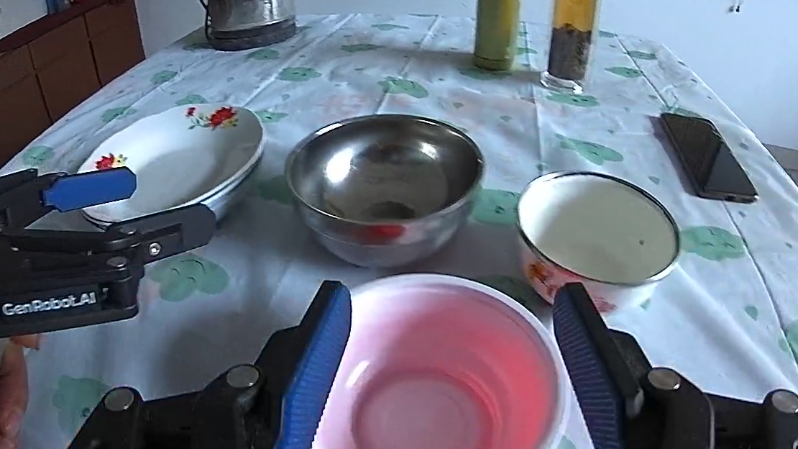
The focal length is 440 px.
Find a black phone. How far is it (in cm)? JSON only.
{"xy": [708, 156], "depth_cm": 41.1}
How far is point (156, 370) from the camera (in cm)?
19.5
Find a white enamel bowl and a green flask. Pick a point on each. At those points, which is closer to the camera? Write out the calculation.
White enamel bowl: pixel (597, 235), depth: about 29.9 cm
Green flask: pixel (503, 8), depth: about 54.4 cm
Comparison: 29.9 < 54.4
Answer: white enamel bowl
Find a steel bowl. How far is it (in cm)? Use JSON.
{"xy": [384, 188], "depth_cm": 31.2}
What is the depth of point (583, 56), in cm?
51.7
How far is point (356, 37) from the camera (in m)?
0.695
